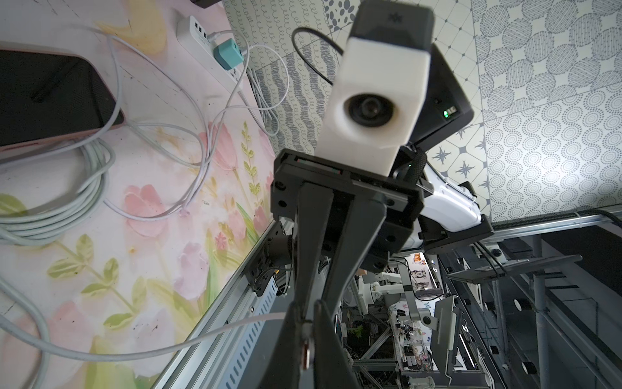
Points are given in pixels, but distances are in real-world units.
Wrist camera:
How far is the spot at <537, 17> to the spot at <224, 358>?
Answer: approximately 93.2 cm
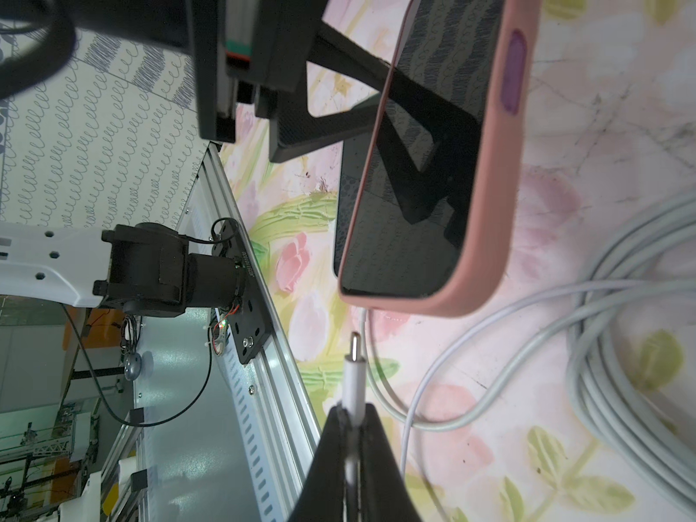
How far is the spot at <147, 242> to the spot at <658, 205>?
Answer: approximately 37.7 cm
